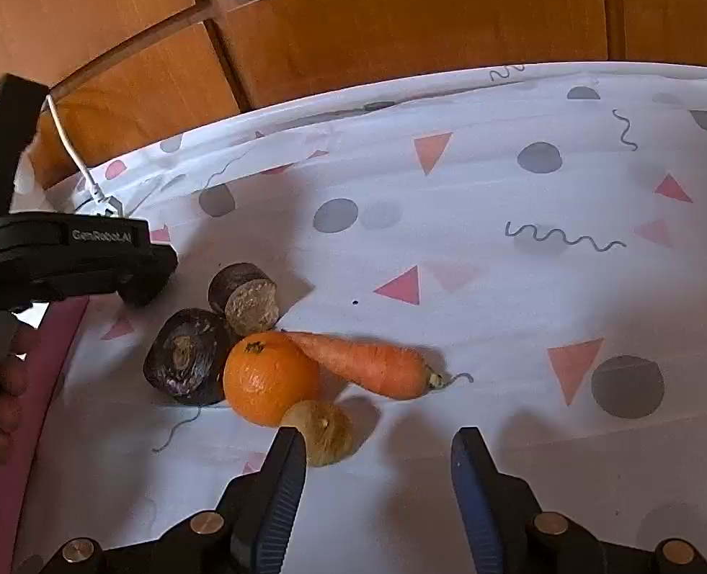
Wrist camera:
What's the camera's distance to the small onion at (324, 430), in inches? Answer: I'd say 6.0 in.
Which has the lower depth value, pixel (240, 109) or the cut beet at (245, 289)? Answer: That would be the cut beet at (245, 289).
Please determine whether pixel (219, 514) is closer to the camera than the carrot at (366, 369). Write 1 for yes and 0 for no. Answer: 1
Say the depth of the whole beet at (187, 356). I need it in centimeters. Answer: Its depth is about 19.2 cm.
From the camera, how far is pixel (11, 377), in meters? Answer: Somewhere near 0.151 m.
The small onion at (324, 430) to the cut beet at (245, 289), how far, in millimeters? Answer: Roughly 90 mm in a straight line.
